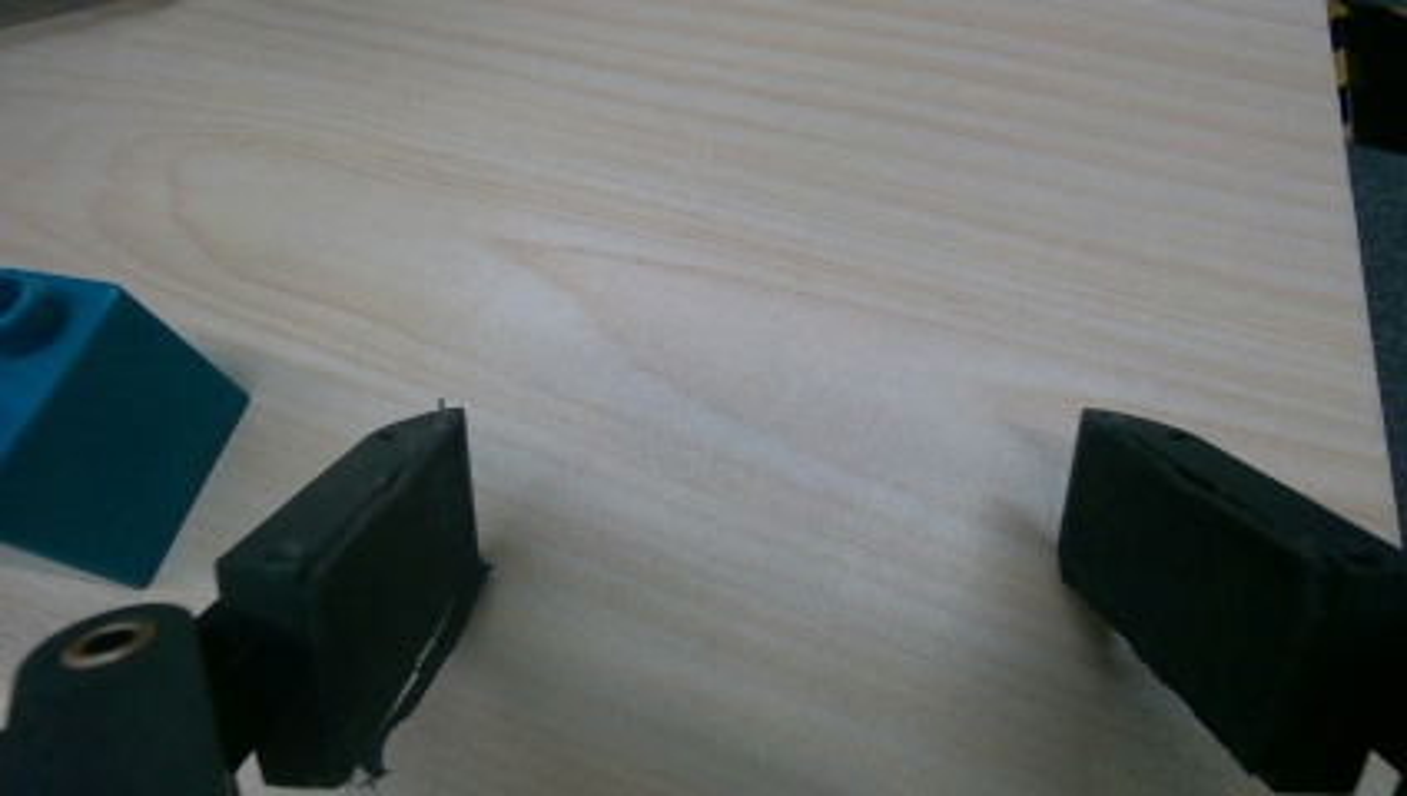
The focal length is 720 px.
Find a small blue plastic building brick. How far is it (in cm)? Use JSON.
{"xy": [121, 406], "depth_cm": 9.1}
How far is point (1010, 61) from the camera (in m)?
0.15
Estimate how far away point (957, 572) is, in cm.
10.0
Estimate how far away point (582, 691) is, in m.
0.09
